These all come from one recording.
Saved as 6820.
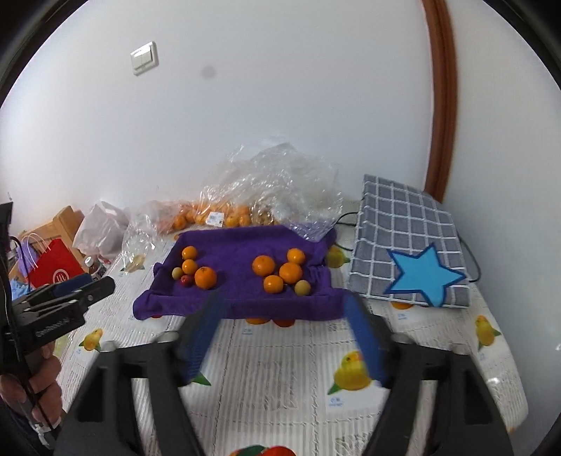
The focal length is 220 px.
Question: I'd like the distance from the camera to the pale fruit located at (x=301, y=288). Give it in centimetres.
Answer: 34.6 centimetres.

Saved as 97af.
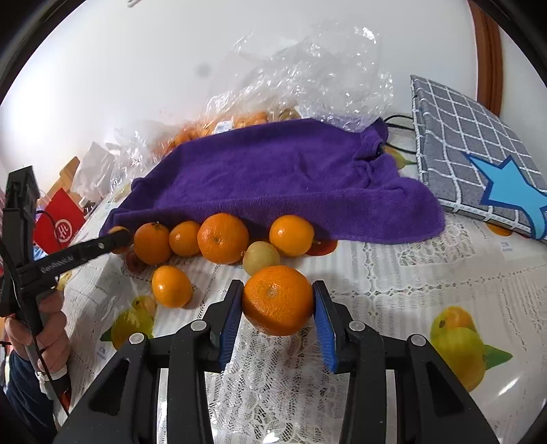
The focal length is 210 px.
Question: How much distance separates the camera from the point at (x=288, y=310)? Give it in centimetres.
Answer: 9.8 centimetres.

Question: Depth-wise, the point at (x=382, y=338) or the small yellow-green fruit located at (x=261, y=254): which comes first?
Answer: The point at (x=382, y=338).

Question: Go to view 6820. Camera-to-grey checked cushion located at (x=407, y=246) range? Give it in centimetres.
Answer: 39.0 centimetres.

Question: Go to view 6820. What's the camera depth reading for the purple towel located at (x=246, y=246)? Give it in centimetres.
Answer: 48.5 centimetres.

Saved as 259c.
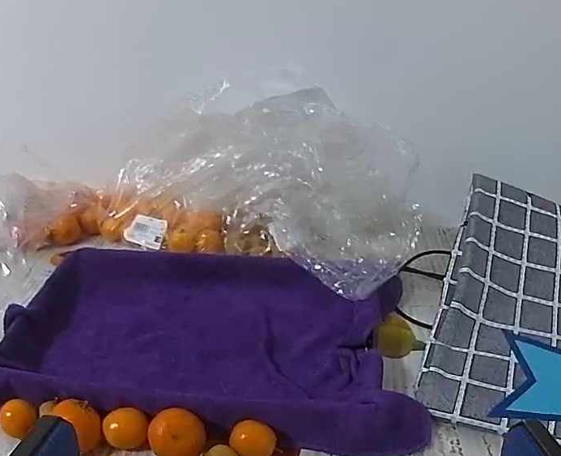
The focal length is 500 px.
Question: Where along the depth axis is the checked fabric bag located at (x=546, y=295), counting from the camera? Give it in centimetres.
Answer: 45.5 centimetres.

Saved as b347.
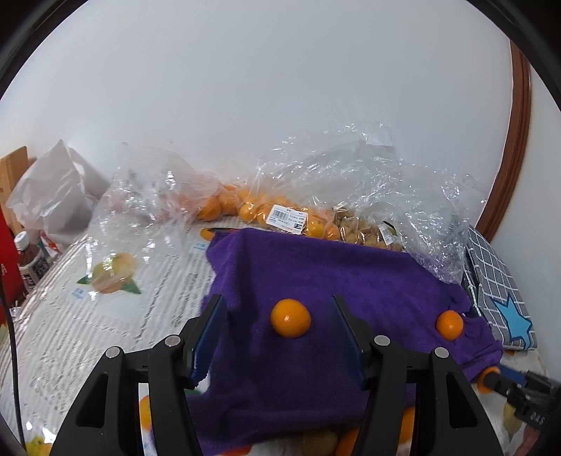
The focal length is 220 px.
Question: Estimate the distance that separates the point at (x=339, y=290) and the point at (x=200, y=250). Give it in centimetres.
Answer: 18.1 centimetres.

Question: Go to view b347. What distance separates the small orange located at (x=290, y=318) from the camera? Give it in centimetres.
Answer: 17.0 centimetres.

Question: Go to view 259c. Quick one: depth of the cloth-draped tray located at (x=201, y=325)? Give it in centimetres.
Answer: 47.5 centimetres.

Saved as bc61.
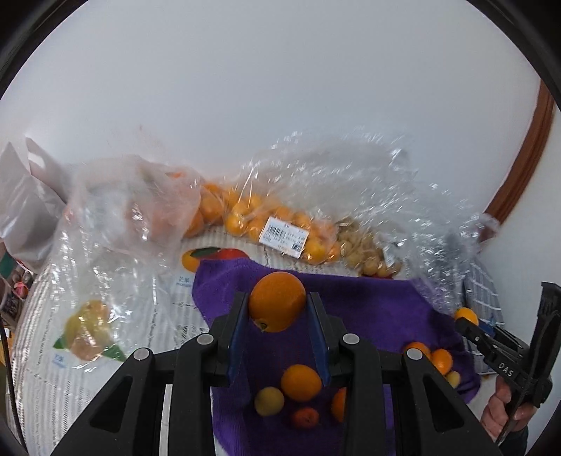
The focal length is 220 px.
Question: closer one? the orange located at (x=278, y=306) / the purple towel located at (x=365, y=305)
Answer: The orange.

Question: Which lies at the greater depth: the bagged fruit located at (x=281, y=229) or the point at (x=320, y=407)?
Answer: The bagged fruit located at (x=281, y=229).

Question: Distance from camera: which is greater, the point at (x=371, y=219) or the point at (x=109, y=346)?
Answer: The point at (x=371, y=219).

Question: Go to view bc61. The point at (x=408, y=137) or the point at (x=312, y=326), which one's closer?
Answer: The point at (x=312, y=326).

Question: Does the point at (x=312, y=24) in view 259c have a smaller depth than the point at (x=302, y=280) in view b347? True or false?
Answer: False.

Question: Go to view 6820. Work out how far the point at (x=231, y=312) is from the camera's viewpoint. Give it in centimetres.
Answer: 33.0 centimetres.

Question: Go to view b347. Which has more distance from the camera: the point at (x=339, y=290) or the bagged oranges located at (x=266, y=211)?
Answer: The bagged oranges located at (x=266, y=211).

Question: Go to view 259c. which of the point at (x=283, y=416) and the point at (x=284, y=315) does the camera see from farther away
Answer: The point at (x=284, y=315).

